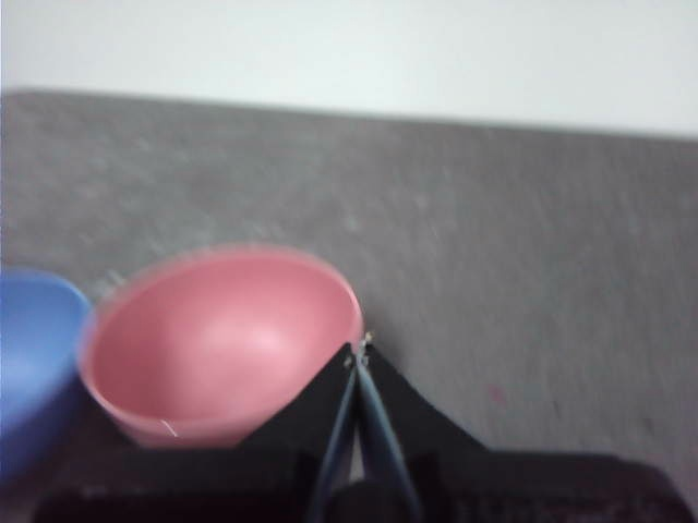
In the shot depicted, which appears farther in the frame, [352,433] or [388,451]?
[352,433]

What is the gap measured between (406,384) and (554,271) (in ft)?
1.204

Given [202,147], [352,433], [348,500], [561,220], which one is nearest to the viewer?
[348,500]

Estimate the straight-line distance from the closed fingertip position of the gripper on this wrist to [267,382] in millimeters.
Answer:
222

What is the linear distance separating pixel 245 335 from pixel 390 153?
1.239ft

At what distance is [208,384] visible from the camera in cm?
33.7

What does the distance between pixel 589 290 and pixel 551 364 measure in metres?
0.099

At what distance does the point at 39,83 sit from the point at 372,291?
85.7 centimetres

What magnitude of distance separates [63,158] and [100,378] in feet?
1.642

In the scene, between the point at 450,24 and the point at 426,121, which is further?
the point at 426,121

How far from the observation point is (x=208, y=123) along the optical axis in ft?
2.458

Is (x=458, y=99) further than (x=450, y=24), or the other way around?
(x=458, y=99)

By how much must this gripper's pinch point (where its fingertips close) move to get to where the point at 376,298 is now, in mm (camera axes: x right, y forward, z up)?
(16, 277, -6)

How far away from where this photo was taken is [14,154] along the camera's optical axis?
0.662 meters

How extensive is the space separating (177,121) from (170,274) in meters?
0.508

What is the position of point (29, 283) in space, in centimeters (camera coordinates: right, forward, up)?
(-21.1, 31.8, -1.5)

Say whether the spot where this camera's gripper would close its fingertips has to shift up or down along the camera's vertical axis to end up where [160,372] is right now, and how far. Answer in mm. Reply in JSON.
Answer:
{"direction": "down", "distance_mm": 45}

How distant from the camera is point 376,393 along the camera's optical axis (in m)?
0.100

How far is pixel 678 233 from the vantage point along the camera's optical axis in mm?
480

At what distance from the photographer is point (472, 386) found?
1.095ft

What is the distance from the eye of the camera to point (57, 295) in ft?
1.041

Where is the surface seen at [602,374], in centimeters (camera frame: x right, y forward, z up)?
(16.9, 34.1, -7.9)

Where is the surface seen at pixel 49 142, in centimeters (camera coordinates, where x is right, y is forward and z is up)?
(-43.3, 69.3, 16.6)

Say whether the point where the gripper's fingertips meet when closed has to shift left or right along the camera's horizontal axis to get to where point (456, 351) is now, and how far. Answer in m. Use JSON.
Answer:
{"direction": "right", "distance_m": 0.072}

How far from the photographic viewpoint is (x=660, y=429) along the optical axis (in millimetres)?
305

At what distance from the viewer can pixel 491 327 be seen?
0.379m

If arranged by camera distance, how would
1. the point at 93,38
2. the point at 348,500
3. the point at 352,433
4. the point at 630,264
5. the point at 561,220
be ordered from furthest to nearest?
the point at 93,38 → the point at 561,220 → the point at 630,264 → the point at 352,433 → the point at 348,500
